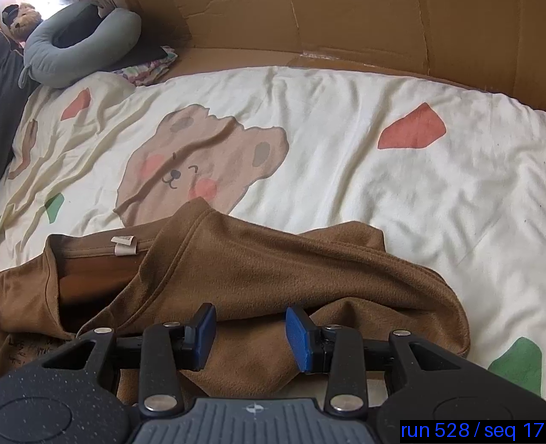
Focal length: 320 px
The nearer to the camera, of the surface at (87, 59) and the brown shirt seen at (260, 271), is the brown shirt seen at (260, 271).
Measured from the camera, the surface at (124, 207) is 13.1 inches away.
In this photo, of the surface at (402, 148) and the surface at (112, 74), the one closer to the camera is the surface at (402, 148).
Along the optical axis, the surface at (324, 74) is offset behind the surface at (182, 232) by 7.1 inches.
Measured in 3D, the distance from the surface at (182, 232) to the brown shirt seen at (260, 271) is 2.2 inches.
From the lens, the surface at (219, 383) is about 5.8 inches away.
